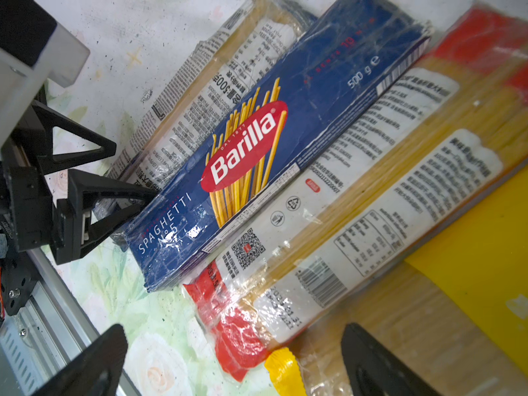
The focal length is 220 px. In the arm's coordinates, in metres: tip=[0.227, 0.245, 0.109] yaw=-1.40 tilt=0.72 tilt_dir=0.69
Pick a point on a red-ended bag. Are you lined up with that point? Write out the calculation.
Red-ended bag: at (318, 240)
Spot straight below the gripper: (269, 300)
Offset right in the picture ~ 0.033 m
Offset up in the picture ~ 0.038 m
Picture right, in the arm's axes = (cos(yaw), sin(yaw)) = (cos(-1.40), sin(-1.40)) = (0.170, -0.985)
Picture up, in the arm's axes = (-sin(yaw), cos(yaw)) = (0.985, 0.170)
Move = offset right * picture right + offset up * picture up = 0.033 * (0.170, -0.985) + 0.038 * (0.985, 0.170) = (0.043, -0.026) m
New position = tip + move = (0.227, 0.245) + (0.043, -0.026) = (0.270, 0.219) m
Distance to move = sqrt(0.043**2 + (-0.026)**2) = 0.050 m
Lined up (within 0.02 m)? 0.050 >= 0.02, so no
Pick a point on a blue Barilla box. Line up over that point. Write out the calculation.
Blue Barilla box: at (249, 154)
Spot straight below the gripper: (269, 300)
Offset right in the picture ~ -0.011 m
Offset up in the picture ~ 0.096 m
Picture right, in the arm's axes = (cos(yaw), sin(yaw)) = (cos(-1.40), sin(-1.40)) = (0.170, -0.985)
Picture up, in the arm's axes = (-sin(yaw), cos(yaw)) = (0.985, 0.170)
Move = offset right * picture right + offset up * picture up = -0.011 * (0.170, -0.985) + 0.096 * (0.985, 0.170) = (0.093, 0.027) m
New position = tip + move = (0.227, 0.245) + (0.093, 0.027) = (0.320, 0.272) m
Distance to move = sqrt(0.093**2 + 0.027**2) = 0.097 m
Lined up before the move (within 0.02 m)? 0.097 >= 0.02, so no
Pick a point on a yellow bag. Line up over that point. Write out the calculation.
Yellow bag: at (488, 261)
Spot straight below the gripper: (269, 300)
Offset right in the picture ~ 0.118 m
Offset up in the picture ~ 0.027 m
Picture right, in the arm's axes = (cos(yaw), sin(yaw)) = (cos(-1.40), sin(-1.40)) = (0.170, -0.985)
Picture up, in the arm's axes = (-sin(yaw), cos(yaw)) = (0.985, 0.170)
Move = offset right * picture right + offset up * picture up = 0.118 * (0.170, -0.985) + 0.027 * (0.985, 0.170) = (0.047, -0.112) m
New position = tip + move = (0.227, 0.245) + (0.047, -0.112) = (0.274, 0.133) m
Distance to move = sqrt(0.047**2 + (-0.112)**2) = 0.121 m
Lined up before the move (within 0.02 m)? 0.121 >= 0.02, so no
